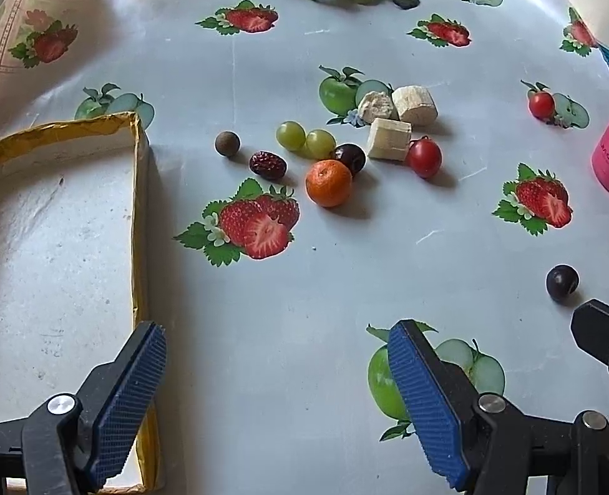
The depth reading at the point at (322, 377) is 22.7 cm.
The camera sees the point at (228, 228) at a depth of 28.5 cm.
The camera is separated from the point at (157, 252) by 27.1 cm.
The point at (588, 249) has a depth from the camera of 26.9 cm.
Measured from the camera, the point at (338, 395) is 22.0 cm away.
